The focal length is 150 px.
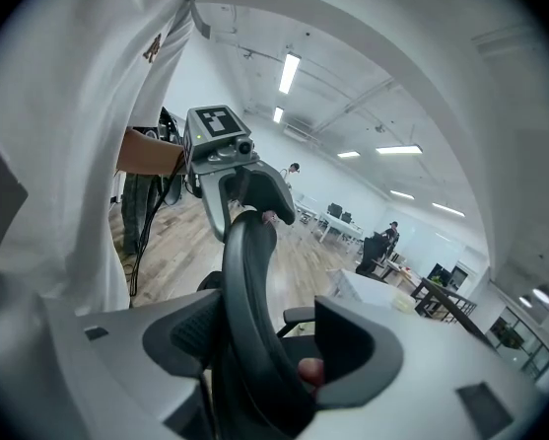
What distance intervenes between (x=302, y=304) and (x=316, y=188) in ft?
17.862

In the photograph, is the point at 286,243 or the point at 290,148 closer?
the point at 286,243

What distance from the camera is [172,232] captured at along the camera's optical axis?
1959 mm

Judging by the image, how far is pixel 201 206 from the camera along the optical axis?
3.204 metres

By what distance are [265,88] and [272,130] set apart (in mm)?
2085

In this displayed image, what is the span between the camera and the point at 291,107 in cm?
455.5

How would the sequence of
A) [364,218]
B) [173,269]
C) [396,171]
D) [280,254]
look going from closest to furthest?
[173,269] → [280,254] → [396,171] → [364,218]

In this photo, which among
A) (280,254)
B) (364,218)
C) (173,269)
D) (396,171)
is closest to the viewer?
(173,269)

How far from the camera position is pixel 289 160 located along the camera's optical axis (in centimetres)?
612.5

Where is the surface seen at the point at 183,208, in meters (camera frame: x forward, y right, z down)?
(2.736, -1.836, -0.234)

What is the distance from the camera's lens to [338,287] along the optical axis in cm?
120.6

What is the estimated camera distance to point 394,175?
5853 mm

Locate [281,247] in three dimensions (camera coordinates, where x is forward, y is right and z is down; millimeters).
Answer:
(3209, 151, 591)

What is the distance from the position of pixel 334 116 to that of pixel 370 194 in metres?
4.276

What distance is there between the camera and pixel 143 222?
1208mm

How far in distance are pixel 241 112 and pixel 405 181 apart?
8.050m

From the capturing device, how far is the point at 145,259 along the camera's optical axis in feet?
4.252

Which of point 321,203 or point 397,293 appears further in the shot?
point 321,203

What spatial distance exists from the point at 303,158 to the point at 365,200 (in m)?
3.629

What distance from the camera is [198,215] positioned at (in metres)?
2.780

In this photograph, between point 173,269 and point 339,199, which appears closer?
point 173,269

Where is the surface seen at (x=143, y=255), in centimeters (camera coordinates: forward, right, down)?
(133.5, -148.5, 39.5)

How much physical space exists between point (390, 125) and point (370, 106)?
35.04 inches
